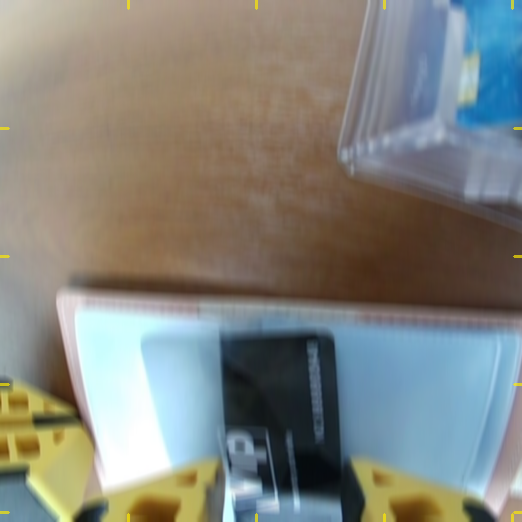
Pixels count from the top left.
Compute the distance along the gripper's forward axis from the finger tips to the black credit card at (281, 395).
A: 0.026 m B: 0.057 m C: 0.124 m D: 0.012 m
D
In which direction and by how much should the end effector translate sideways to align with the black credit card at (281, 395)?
left: 0.006 m
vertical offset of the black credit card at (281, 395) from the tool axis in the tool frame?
up: 0.016 m
